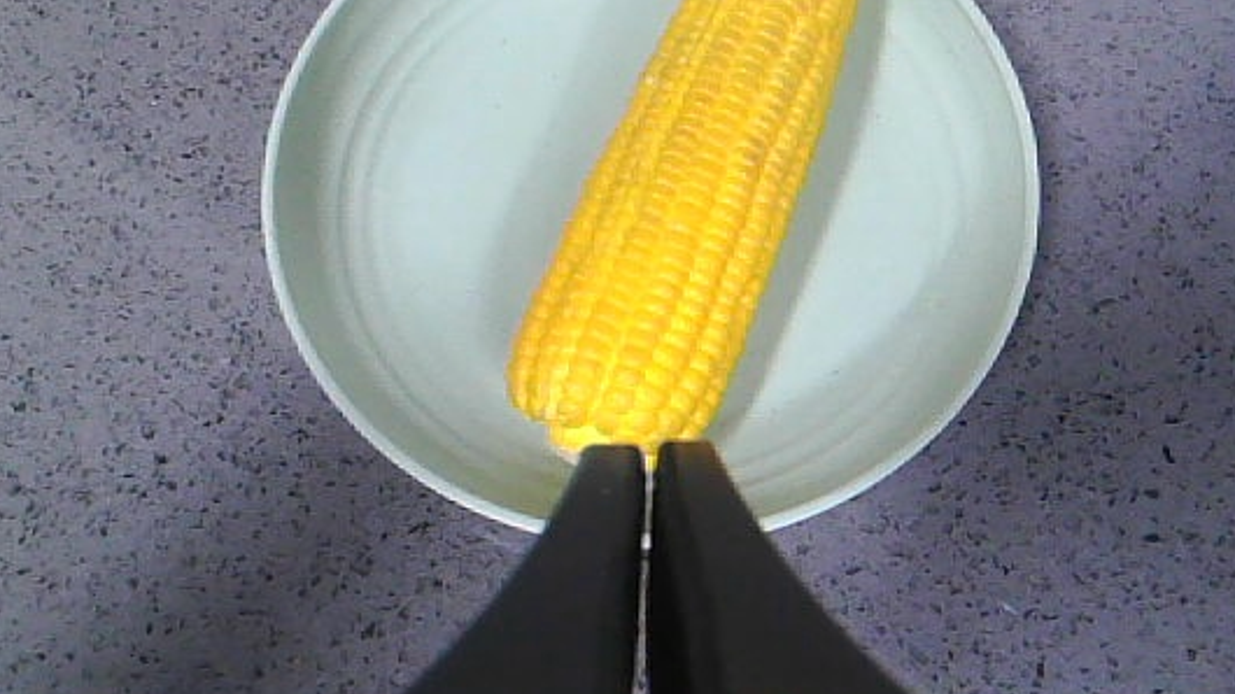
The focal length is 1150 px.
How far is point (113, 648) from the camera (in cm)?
27.5
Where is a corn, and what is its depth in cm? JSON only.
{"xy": [634, 329], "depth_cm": 25.4}
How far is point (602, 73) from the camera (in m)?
0.327
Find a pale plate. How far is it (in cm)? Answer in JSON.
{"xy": [457, 89], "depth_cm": 32.4}
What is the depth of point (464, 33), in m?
0.329
